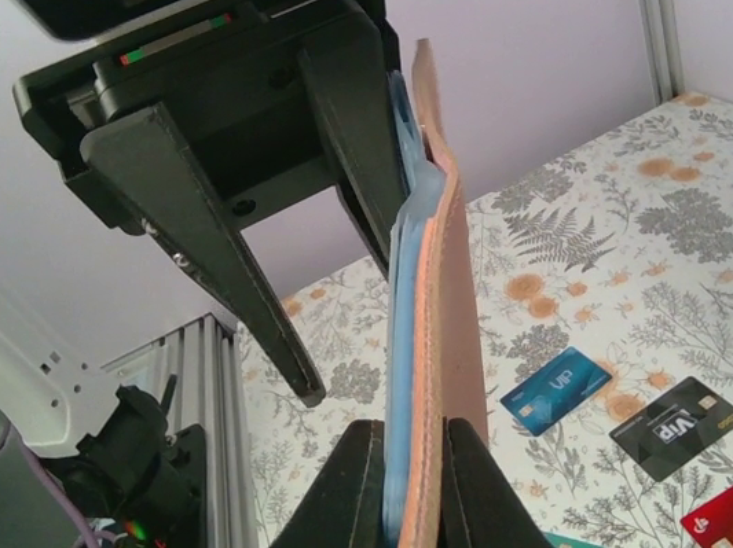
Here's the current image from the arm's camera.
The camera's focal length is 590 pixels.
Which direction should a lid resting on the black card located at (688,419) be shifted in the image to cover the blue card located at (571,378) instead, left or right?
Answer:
left
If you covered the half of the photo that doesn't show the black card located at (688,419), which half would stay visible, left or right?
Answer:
right
